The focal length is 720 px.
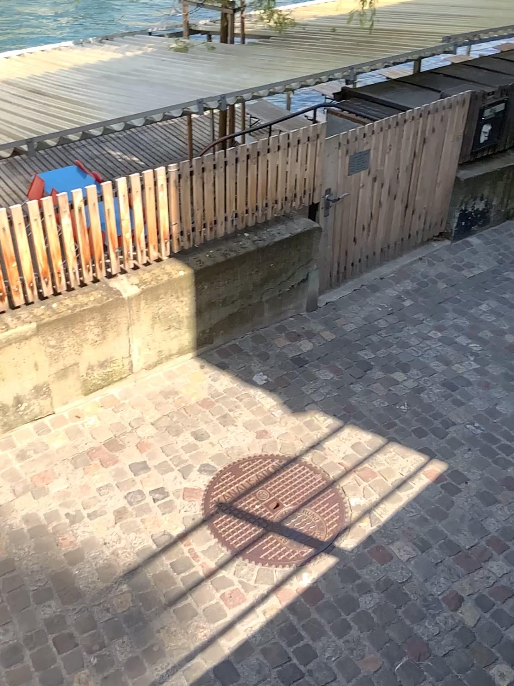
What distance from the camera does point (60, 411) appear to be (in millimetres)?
4049

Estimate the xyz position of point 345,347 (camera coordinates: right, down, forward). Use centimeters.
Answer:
(59, 3, 480)

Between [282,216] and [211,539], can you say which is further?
[282,216]

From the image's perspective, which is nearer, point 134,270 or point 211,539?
point 211,539

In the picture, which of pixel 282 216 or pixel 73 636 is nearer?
pixel 73 636

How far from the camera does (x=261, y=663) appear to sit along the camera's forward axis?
2.91 metres

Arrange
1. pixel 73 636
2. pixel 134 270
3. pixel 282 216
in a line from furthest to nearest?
pixel 282 216
pixel 134 270
pixel 73 636

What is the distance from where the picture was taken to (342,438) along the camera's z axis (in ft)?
13.3

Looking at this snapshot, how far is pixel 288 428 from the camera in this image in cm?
411

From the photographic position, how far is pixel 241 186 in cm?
429

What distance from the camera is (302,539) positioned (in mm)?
3454

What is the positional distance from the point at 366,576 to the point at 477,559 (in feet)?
1.78

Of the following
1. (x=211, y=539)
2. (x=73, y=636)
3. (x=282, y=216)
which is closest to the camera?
(x=73, y=636)

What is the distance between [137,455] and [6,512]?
722 millimetres

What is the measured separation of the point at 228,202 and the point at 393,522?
204 cm

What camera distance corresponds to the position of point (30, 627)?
9.83ft

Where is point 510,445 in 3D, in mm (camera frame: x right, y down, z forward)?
(1425, 573, 4064)

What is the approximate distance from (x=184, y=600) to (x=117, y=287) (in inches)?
66.0

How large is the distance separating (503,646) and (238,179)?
2.79 metres

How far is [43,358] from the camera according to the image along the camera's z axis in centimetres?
379

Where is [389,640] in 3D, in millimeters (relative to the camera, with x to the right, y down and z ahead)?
(551, 1234, 3016)

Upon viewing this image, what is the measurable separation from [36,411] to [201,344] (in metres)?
1.14

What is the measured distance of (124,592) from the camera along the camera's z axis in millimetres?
3153
